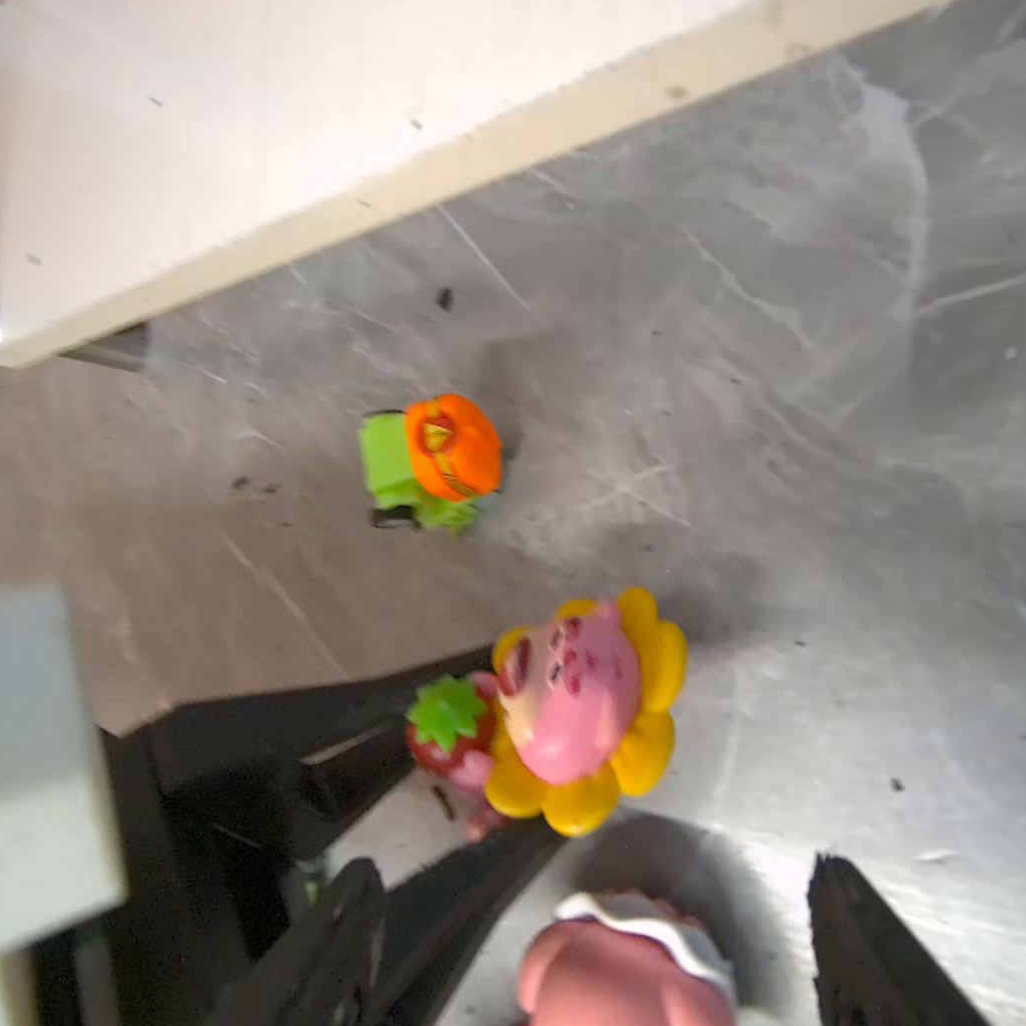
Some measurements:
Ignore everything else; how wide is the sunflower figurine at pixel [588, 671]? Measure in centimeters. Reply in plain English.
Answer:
For the sunflower figurine at pixel [588, 671], the width is 3.8 centimeters.
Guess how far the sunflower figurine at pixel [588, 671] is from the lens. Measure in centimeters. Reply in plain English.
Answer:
The sunflower figurine at pixel [588, 671] lies at roughly 14.3 centimeters from the camera.
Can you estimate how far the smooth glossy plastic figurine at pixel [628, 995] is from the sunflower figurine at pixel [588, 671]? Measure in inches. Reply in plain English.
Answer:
The distance from the sunflower figurine at pixel [588, 671] to the smooth glossy plastic figurine at pixel [628, 995] is 2.9 inches.
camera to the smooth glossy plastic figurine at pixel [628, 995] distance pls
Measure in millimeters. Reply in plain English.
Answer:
The smooth glossy plastic figurine at pixel [628, 995] is at a depth of 153 millimeters.
